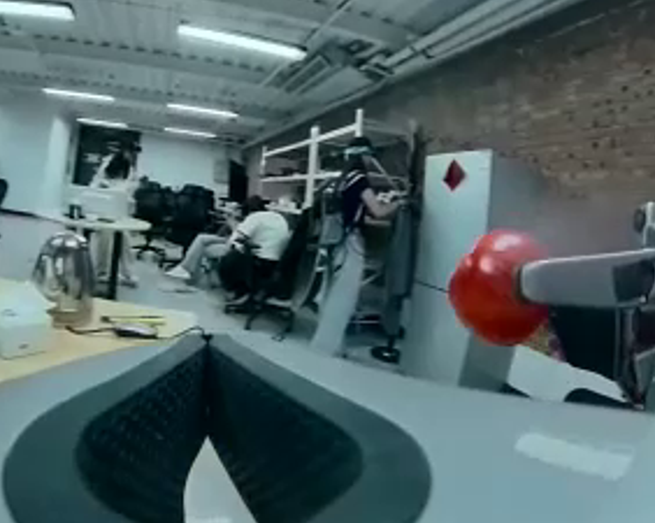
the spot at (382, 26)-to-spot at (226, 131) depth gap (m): 1.86
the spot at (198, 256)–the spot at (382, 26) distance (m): 2.89
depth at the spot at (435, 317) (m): 2.39
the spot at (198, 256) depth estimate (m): 3.45
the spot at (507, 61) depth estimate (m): 2.40
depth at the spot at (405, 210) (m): 2.71
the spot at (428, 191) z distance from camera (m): 2.44
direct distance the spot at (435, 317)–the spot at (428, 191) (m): 0.81
